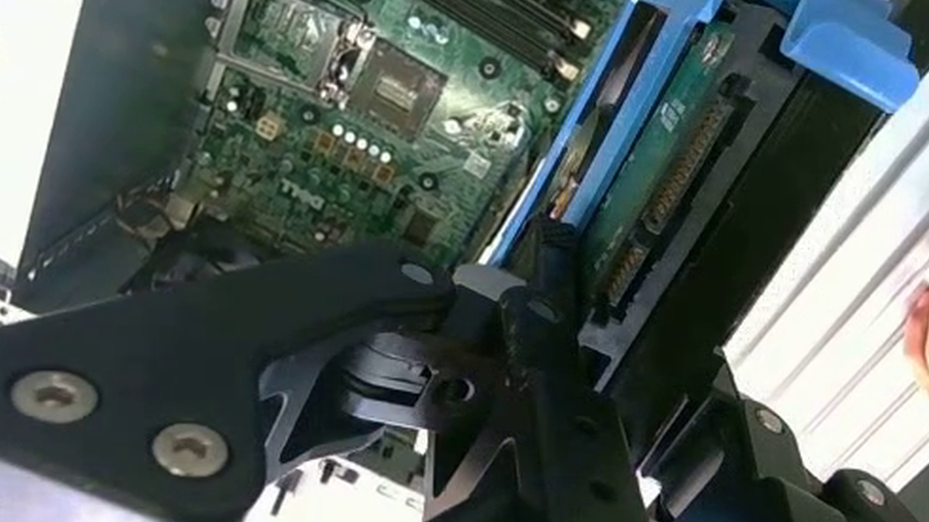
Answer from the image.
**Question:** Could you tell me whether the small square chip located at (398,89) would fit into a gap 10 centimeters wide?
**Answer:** Yes.

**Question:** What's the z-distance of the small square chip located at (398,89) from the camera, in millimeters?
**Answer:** 407 millimeters.

